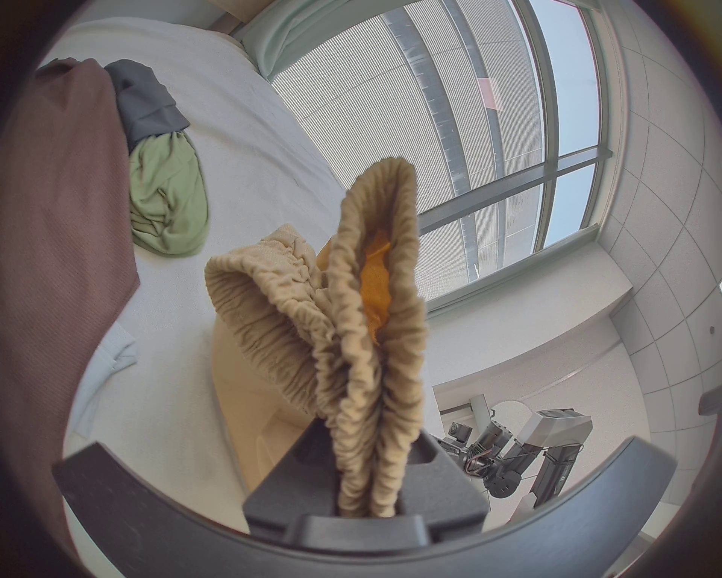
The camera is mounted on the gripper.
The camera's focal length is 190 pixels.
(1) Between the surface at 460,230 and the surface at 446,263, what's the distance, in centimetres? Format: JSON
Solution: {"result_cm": 36.2}
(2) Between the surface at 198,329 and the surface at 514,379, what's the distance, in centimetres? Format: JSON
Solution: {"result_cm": 289.7}
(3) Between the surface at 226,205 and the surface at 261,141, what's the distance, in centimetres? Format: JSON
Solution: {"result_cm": 25.5}
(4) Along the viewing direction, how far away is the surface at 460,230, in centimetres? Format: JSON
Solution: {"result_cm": 149.0}
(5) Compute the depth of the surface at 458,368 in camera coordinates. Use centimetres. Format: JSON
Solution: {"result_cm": 176.9}
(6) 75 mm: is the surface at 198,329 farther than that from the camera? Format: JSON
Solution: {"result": true}
